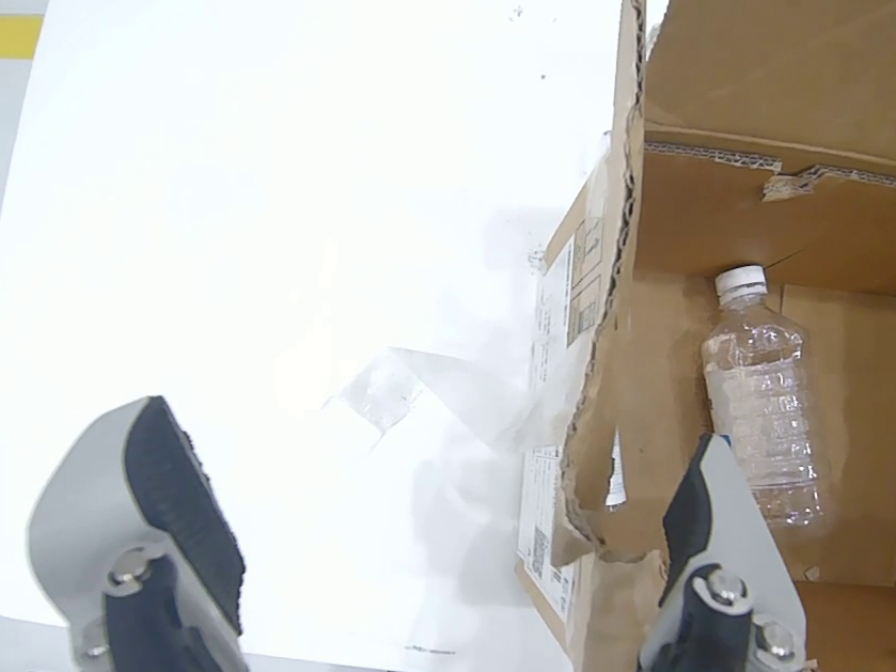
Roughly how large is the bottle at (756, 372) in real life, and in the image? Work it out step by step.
Real size: about 18.0 cm
Endpoints: (745, 266), (774, 526)
Apparent size = sqrt((774 - 745)^2 + (526 - 266)^2) = 262 px
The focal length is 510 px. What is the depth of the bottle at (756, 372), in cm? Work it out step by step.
Distance from the camera = focal length * real size / apparent size = 510 * 18.0 / 262 = 35.0 cm
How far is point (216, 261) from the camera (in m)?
0.371
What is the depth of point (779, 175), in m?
0.235
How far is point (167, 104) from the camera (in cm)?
37.2
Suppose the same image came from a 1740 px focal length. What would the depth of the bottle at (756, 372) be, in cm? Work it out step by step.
Distance from the camera = focal length * real size / apparent size = 1740 * 18.0 / 262 = 119.5 cm
